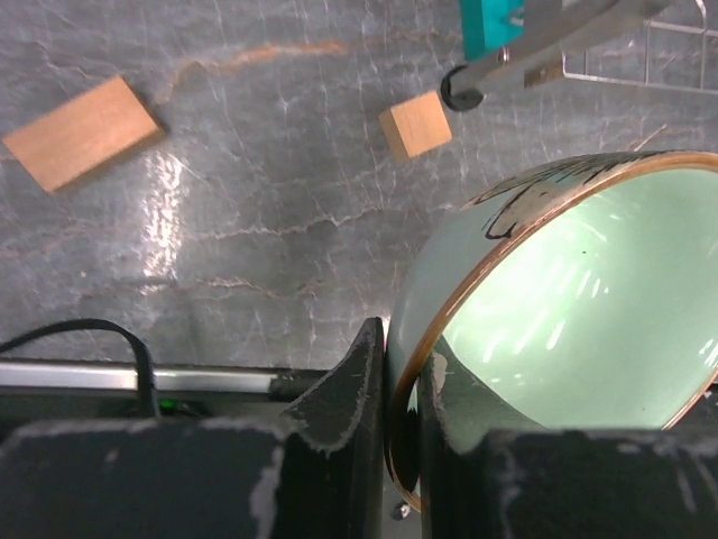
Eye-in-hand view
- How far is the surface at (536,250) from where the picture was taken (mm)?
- Approximately 148 mm.
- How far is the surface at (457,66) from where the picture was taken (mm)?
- Approximately 255 mm.
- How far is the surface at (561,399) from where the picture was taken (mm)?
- Approximately 163 mm.
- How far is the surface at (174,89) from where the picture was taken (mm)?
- Approximately 229 mm.
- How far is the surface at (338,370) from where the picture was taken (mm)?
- Approximately 102 mm.
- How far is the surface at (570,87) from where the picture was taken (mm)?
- Approximately 273 mm.
